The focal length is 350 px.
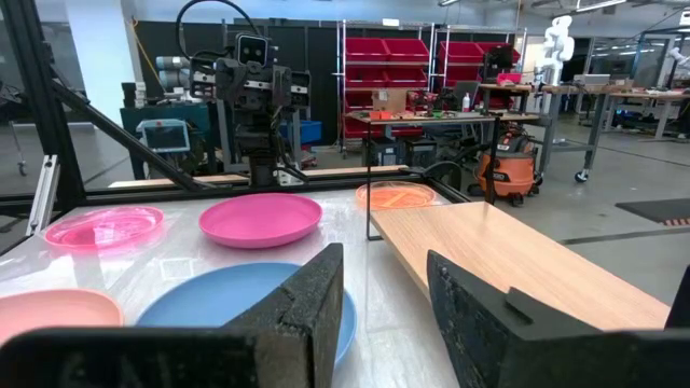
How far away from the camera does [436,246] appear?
408 mm

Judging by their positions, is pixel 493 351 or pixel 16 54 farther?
pixel 16 54

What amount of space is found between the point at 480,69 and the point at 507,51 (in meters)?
0.303

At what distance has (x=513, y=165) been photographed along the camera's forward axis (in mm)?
2813

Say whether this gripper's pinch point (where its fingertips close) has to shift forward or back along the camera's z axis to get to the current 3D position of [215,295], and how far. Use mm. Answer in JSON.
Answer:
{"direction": "forward", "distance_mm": 248}

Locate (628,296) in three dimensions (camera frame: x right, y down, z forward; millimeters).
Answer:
(256, 92, 314)

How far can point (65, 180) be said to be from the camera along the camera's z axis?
24.23 inches

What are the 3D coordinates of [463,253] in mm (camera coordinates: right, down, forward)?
(130, 65, 391)

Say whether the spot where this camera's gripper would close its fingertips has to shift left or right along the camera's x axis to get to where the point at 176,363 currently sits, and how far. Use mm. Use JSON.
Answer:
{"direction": "left", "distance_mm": 29}

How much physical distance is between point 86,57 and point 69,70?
467mm

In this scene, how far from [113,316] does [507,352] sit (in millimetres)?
368

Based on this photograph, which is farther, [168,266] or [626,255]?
[626,255]

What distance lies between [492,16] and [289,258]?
5172 millimetres

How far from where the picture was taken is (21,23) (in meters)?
0.541

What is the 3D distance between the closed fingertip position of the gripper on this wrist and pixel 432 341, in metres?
0.255

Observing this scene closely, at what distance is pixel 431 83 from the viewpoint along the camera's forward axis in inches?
146.25

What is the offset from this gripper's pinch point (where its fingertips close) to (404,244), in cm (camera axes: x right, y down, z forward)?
(5.8, 3.8, 30.6)

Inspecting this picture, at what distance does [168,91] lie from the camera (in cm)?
253.0

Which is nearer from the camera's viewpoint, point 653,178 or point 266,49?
point 266,49

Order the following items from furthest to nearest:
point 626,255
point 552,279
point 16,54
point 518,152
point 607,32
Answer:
point 607,32, point 518,152, point 626,255, point 16,54, point 552,279

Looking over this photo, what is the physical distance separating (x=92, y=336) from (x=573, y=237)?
2684 millimetres

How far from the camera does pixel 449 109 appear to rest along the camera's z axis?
3301 mm

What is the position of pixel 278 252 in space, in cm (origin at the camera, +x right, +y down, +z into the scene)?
(-9.4, 7.8, 48.2)

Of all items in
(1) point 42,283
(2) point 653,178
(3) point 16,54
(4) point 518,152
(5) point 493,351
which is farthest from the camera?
(2) point 653,178

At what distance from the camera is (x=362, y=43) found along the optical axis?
3.464 m

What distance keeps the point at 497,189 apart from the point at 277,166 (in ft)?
8.177

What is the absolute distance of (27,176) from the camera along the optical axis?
11.219 feet
